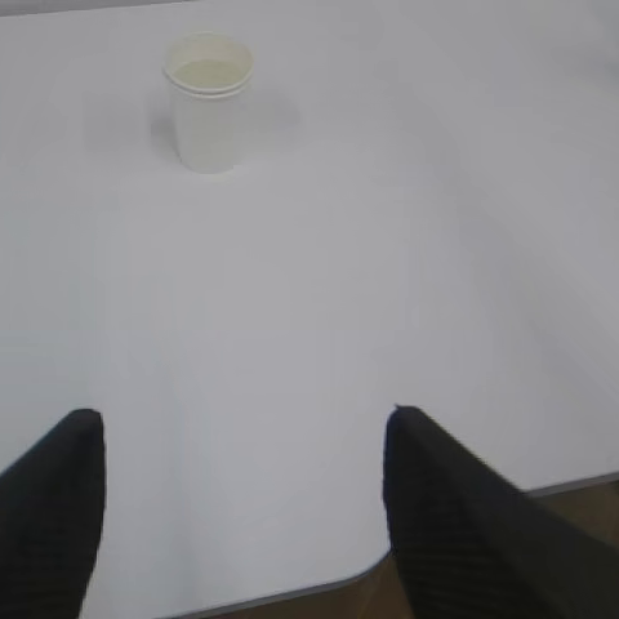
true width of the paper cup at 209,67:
2.1 in
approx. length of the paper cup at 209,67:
4.2 in
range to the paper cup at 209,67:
19.8 in
